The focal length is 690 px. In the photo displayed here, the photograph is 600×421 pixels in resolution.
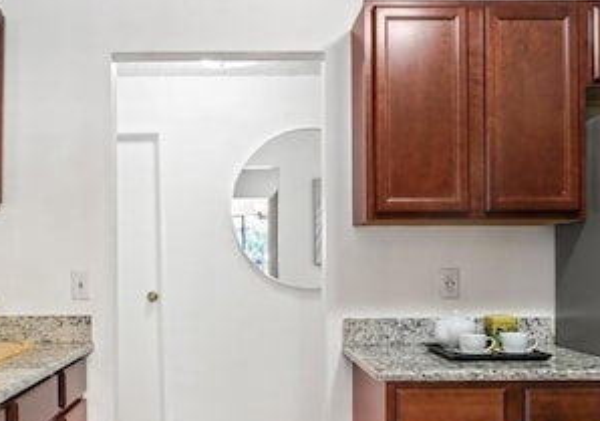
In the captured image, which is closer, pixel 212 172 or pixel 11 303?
pixel 11 303

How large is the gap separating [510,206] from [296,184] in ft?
6.59

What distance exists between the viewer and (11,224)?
8.89 feet

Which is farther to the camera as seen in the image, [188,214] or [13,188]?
[188,214]

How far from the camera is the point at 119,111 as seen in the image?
4.29m

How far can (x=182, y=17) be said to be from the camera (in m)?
2.83

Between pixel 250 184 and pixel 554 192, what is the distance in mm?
2188

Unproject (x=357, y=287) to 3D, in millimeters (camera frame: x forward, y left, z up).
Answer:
(2764, -223, -310)

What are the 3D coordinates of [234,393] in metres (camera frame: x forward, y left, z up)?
(4.21, 0.41, -1.15)

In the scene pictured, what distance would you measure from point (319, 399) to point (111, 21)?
8.50 ft

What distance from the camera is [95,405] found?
2.64m

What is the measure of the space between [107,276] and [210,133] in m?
1.80

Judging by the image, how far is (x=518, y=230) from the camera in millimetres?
2828

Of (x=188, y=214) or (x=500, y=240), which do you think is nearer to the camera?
(x=500, y=240)

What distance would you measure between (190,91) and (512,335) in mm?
2662

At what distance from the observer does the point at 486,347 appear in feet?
7.90

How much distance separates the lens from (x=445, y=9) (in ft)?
8.29

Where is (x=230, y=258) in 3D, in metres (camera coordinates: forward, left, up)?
(4.29, 0.44, -0.31)

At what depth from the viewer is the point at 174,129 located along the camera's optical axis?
4.33 meters

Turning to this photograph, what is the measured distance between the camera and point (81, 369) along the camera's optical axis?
2557 millimetres

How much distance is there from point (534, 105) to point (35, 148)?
1.88 m
